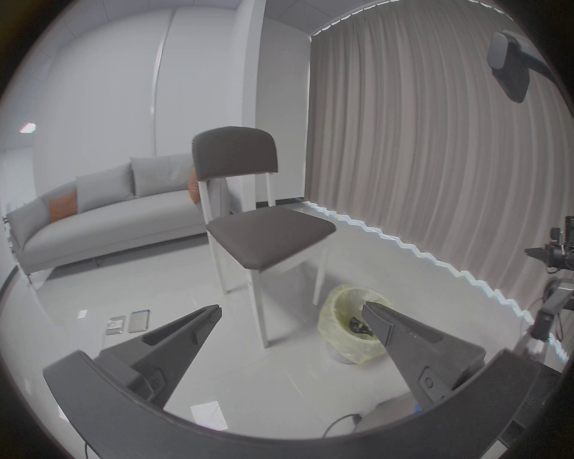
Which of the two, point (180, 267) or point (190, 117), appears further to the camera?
point (190, 117)

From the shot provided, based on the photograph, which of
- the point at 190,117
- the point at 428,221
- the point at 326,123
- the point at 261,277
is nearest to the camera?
the point at 261,277

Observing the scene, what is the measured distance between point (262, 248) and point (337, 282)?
678 millimetres

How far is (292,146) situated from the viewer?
210.2 cm

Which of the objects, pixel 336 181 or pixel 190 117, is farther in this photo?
pixel 336 181

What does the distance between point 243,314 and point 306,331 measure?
12.19 inches

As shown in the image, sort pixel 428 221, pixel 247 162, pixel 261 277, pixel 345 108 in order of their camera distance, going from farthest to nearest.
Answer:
pixel 345 108 > pixel 428 221 > pixel 247 162 > pixel 261 277

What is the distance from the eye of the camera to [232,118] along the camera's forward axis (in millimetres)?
1156

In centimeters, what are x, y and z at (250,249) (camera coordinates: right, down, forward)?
(-9.7, 4.9, 39.2)

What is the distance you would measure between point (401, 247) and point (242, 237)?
1.506 m

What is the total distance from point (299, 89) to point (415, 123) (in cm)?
169.3

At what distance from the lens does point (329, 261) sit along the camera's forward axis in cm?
109.5

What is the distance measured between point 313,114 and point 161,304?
2.712 meters

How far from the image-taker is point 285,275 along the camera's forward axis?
95.9 centimetres

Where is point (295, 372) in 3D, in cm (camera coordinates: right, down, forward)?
(3.0, 51.9, 44.3)

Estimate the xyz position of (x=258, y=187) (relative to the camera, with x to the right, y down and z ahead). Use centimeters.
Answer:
(-40.0, -58.4, 203.6)

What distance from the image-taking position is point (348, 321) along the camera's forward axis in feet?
1.636

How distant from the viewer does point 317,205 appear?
231.5cm

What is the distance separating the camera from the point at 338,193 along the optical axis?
195.7 centimetres

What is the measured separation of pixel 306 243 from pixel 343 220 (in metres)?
1.611

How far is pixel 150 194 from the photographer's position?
1173mm

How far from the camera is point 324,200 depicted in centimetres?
217.5

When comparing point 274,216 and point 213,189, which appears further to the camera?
point 213,189
